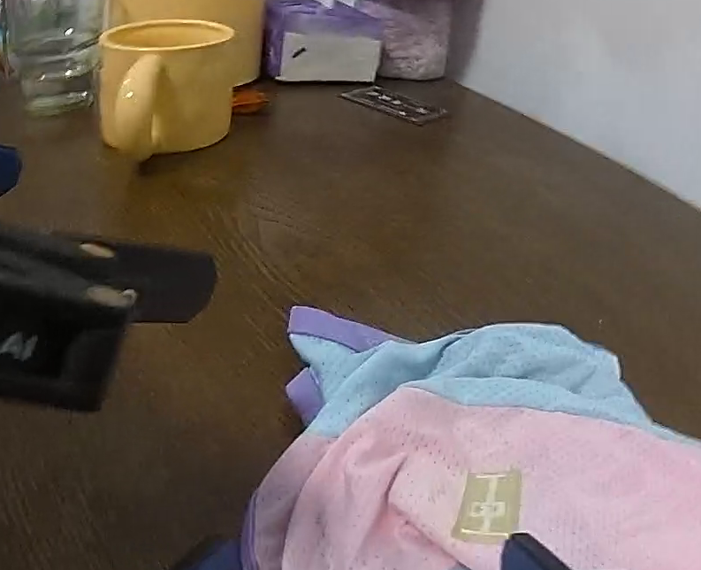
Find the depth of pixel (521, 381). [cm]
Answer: 24.0cm
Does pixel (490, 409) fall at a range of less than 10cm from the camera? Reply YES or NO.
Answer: NO
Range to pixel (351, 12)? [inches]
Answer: 23.0in
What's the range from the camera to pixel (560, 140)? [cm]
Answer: 57.2cm
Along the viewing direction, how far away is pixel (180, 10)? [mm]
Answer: 494mm
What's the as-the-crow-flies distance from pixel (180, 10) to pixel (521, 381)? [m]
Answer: 0.417m
